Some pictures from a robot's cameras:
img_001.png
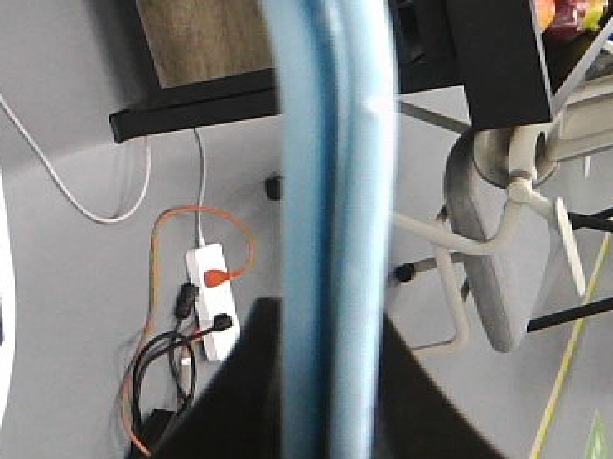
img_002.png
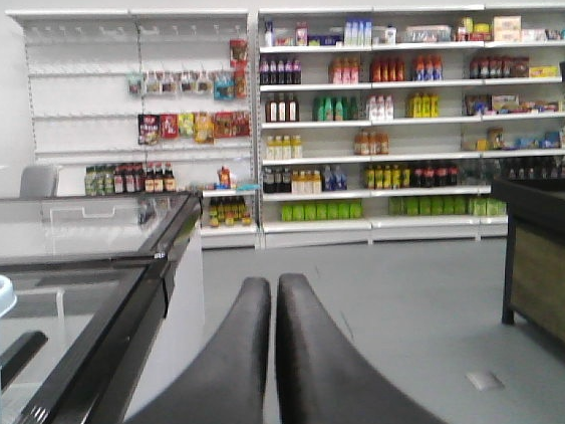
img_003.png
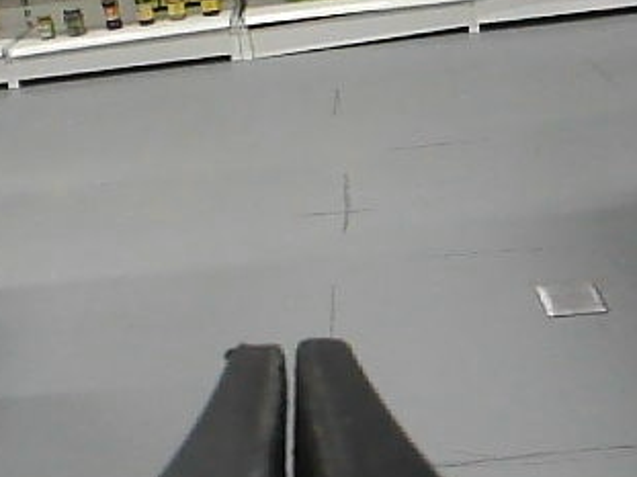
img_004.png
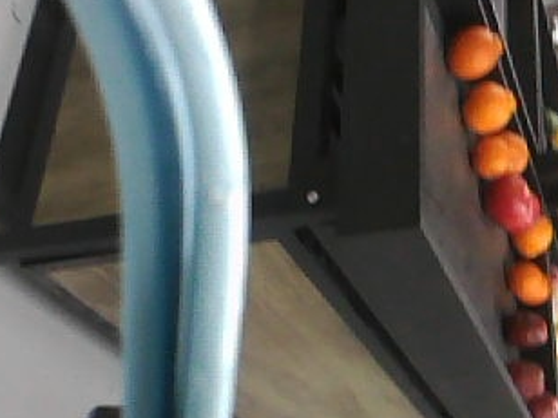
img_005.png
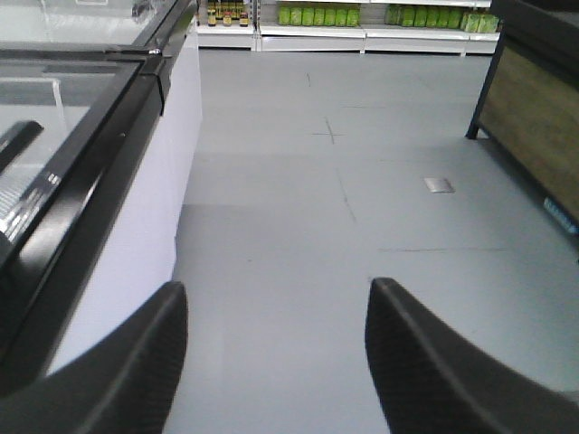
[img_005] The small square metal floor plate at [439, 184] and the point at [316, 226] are 2 feet apart.
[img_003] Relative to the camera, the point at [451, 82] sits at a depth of 11 feet.
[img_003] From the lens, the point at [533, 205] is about 8 feet away.
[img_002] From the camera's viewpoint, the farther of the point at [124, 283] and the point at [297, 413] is the point at [124, 283].
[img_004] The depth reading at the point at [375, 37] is 4 feet.
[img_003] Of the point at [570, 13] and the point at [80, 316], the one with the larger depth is the point at [570, 13].
